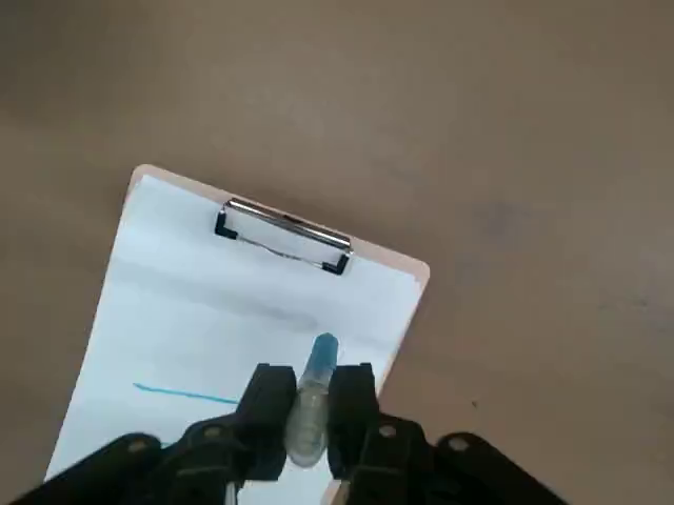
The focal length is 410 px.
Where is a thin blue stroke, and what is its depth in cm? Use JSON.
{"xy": [184, 394], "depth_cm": 30.9}
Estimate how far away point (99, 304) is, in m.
0.289
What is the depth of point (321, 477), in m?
0.339
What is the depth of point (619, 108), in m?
0.299
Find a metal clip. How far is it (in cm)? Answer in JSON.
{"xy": [283, 234], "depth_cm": 28.8}
